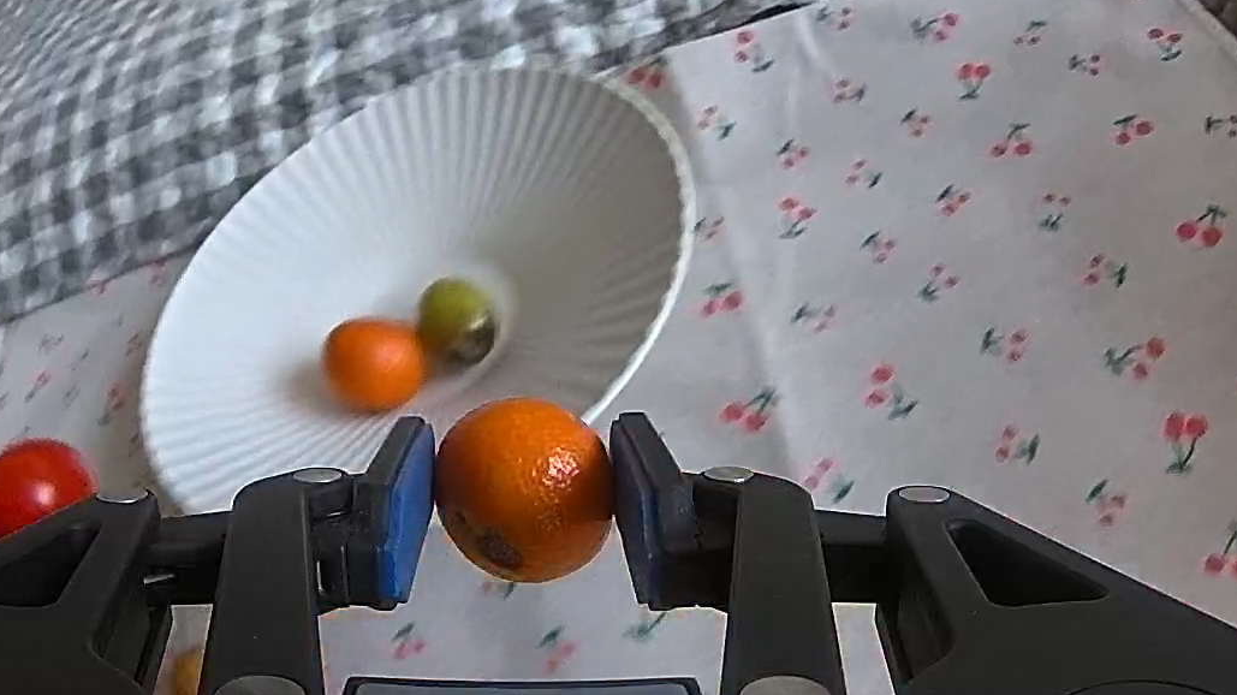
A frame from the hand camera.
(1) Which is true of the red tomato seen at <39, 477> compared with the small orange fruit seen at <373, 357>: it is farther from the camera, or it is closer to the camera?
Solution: closer
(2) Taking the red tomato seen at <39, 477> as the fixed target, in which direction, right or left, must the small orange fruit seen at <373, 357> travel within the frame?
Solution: left
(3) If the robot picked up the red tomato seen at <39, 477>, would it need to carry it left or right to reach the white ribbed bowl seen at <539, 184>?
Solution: right
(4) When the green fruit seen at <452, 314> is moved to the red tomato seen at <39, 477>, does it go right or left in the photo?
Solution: left
